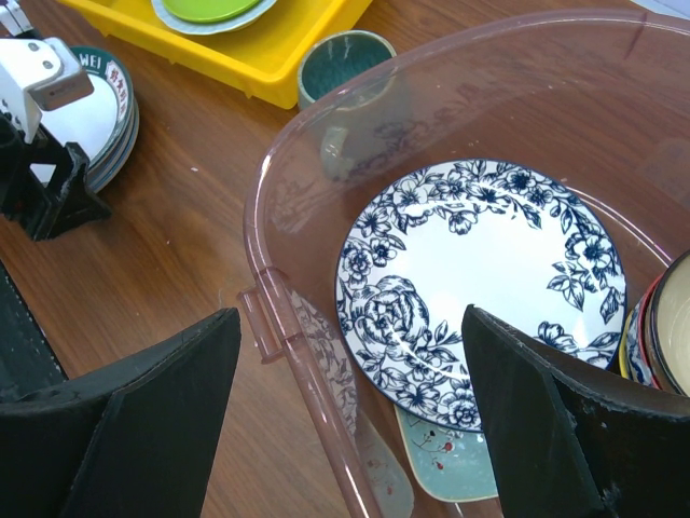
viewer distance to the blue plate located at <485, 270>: 34.4 cm.
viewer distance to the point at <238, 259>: 42.3 cm.
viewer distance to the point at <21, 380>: 41.2 cm.
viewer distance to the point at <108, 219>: 46.4 cm.
